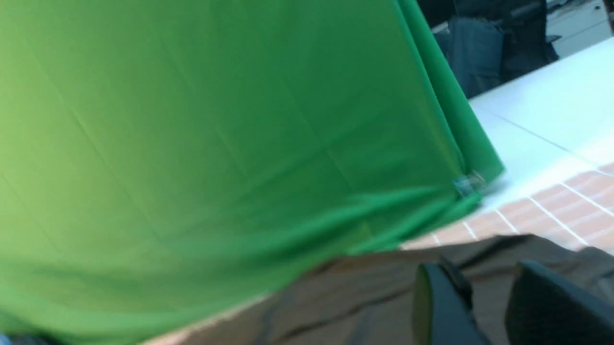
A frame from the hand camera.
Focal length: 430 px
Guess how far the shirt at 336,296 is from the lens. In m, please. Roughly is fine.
~0.64 m
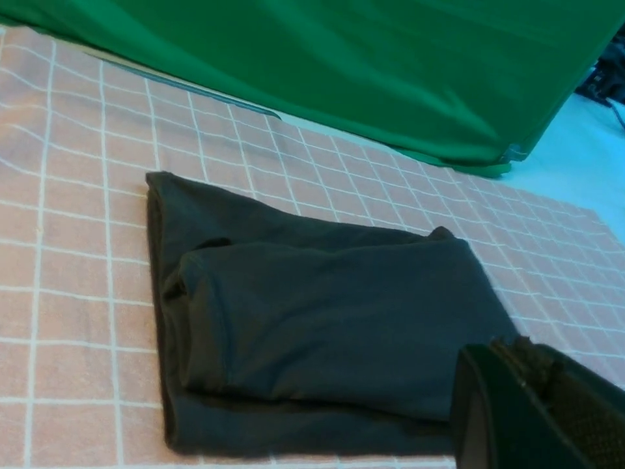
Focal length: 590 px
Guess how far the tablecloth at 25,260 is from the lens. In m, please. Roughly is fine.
~0.38 m
